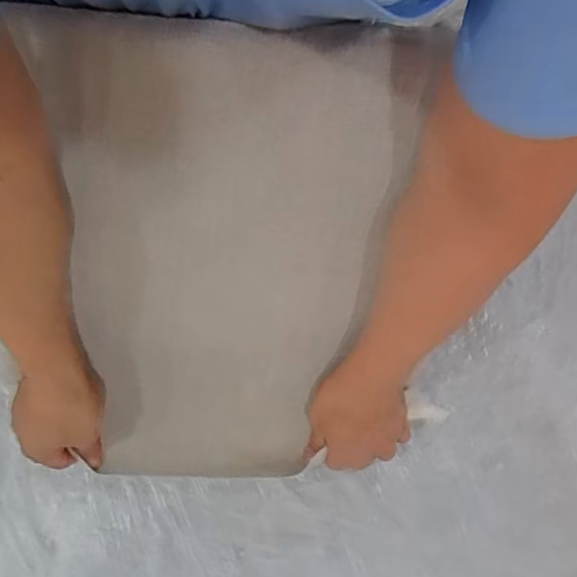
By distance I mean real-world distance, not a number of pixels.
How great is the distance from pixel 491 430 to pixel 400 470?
0.381ft

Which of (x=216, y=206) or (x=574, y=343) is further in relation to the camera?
(x=574, y=343)

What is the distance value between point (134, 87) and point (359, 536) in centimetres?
49.9

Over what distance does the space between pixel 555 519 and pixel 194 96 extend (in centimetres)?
57.9

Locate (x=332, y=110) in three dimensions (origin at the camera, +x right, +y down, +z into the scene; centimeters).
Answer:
(3.0, -12.5, 39.4)

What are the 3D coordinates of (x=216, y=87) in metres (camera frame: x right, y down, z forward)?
(-0.049, -0.137, 0.377)

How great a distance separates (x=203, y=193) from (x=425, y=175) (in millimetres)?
166

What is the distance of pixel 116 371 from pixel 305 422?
20.2 cm

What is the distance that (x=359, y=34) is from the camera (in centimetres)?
37.7

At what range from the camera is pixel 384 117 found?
39.8 centimetres

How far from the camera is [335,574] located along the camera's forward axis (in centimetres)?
59.2

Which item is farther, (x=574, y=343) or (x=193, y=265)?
(x=574, y=343)

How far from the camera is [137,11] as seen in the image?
0.368 m

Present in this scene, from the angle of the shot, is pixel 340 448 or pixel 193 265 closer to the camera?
pixel 193 265

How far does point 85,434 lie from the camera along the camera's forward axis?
1.694 feet

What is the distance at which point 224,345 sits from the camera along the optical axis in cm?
53.3

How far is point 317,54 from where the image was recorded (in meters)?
0.371

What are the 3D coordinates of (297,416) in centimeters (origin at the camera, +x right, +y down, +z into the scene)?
(0.9, 13.3, 58.5)

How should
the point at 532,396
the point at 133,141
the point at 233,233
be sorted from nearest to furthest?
the point at 133,141
the point at 233,233
the point at 532,396

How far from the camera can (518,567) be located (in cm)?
61.2

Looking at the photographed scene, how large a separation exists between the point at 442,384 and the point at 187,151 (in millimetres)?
431

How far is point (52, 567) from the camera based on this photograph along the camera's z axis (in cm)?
55.8

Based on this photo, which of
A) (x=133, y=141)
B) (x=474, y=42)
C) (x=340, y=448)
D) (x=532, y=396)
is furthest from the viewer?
(x=532, y=396)
